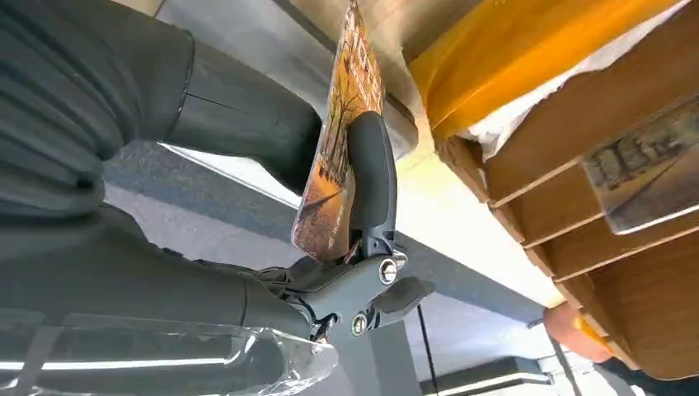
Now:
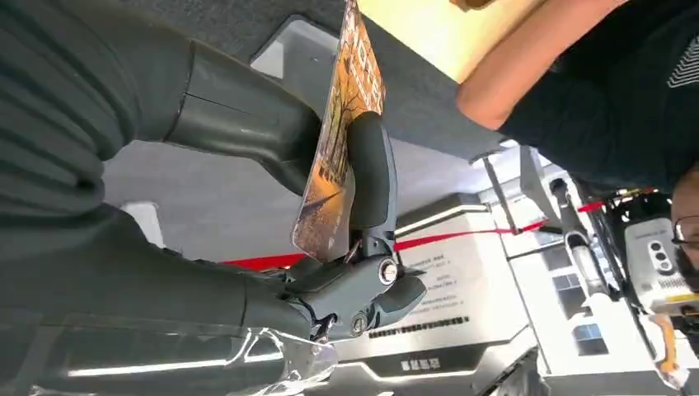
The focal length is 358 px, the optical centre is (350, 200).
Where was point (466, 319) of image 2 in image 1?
out of view
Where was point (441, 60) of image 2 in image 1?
[532, 291]
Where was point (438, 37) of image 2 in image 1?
[532, 276]
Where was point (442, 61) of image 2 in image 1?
[532, 292]
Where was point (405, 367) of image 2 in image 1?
out of view
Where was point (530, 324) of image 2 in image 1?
out of view
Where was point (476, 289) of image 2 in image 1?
out of view
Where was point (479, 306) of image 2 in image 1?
out of view
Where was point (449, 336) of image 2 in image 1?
out of view
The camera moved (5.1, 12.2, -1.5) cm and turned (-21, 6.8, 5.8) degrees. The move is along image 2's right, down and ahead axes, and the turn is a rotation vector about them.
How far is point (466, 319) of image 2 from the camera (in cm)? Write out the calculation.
In image 1: out of view, so can't triangulate
Estimated depth: about 508.1 cm
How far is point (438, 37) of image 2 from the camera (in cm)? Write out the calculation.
In image 1: (532, 276)
Lens distortion: small
With the camera's turn undone = (532, 276) rotated by (21, -6.8, -5.8) degrees = (481, 127)
Disparity in y = 127 - 37 = 90 px
Pixels from centre = 127 - 200 = -73 px
Depth = (focal length * move down - pixels from centre * move ahead) / disparity = (358 * 12.2 - (-73) * (-1.5)) / 90 = (4367.6 - 109.5) / 90 = 4258.1 / 90 = 47.3 cm
